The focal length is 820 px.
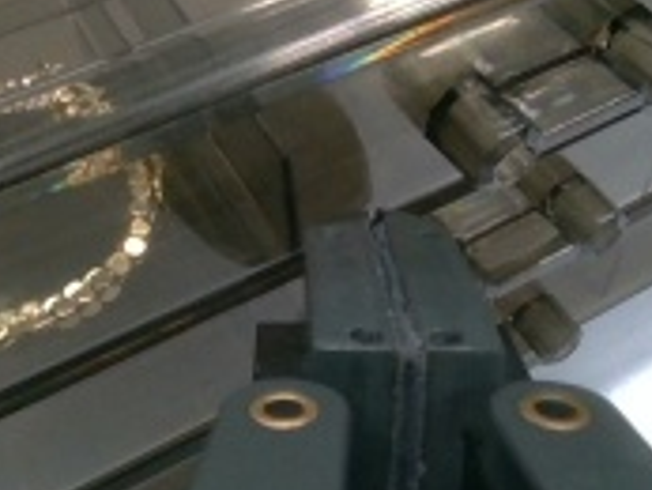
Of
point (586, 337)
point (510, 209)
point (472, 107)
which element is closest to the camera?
point (472, 107)

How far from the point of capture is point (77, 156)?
0.075 meters

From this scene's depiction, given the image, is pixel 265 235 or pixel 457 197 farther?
pixel 457 197

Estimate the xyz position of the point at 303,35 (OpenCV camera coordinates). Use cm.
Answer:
(-0.2, -2.1, 8.2)

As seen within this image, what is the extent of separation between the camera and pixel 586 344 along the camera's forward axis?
17.8 centimetres

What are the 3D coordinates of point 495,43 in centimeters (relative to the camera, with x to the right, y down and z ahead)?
(2.0, -2.4, 9.8)

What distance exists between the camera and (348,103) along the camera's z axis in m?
0.092

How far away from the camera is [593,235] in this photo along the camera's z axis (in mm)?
130

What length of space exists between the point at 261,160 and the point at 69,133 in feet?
0.078

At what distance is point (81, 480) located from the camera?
0.112m

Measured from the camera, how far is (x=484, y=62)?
10.0cm

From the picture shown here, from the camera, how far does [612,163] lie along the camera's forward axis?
5.37 inches

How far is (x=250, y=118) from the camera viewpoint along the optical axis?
0.085 meters

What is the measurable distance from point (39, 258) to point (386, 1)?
0.045 m

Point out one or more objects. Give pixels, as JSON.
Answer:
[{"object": "smoky clear drawer box", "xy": [111, 65]}]

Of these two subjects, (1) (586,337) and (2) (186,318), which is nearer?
(2) (186,318)

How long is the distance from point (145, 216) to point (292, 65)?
2.3 cm

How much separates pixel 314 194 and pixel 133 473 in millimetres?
51
